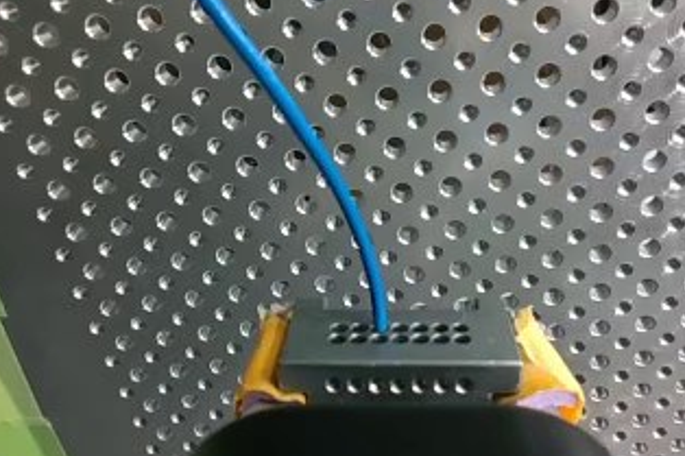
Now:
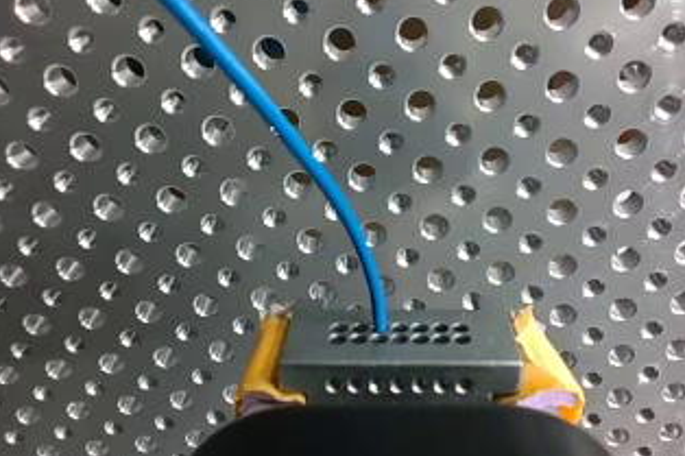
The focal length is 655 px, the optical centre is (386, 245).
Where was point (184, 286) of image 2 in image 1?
[209, 241]
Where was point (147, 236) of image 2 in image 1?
[180, 202]
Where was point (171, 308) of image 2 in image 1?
[198, 259]
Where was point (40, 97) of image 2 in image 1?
[101, 93]
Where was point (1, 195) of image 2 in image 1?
[68, 170]
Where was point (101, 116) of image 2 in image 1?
[147, 108]
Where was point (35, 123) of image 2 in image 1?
[97, 113]
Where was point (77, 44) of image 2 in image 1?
[130, 54]
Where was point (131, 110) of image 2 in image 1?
[170, 103]
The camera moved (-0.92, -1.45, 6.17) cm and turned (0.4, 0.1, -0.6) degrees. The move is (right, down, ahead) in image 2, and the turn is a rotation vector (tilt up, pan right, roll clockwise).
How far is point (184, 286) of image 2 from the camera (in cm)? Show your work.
Match in image 1: (209, 241)
Lens distortion: small
With the camera's turn undone = (209, 241) rotated by (-0.4, -0.1, 0.6) degrees = (208, 244)
Shift in y = 244 - 286 = -42 px
Pixels from centre = 244 - 245 = -1 px
Depth = (focal length * move down - pixels from centre * move ahead) / shift = (655 * (-1.45) - (-1) * 6.17) / (-42) = (-949.75 - (-6.17)) / (-42) = -943.58 / (-42) = 22.5 cm
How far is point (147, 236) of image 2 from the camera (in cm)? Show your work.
Match in image 1: (180, 202)
Lens distortion: small
With the camera's turn undone = (180, 202) rotated by (-0.4, -0.1, 0.6) degrees = (179, 204)
Shift in x = 179 - 147 = 32 px
Pixels from centre = 179 - 386 = -207 px
Depth = (focal length * move right - pixels from centre * move ahead) / shift = (655 * (-0.92) - (-207) * 6.17) / 32 = (-602.6 - (-1277.19)) / 32 = 674.59 / 32 = 21.1 cm
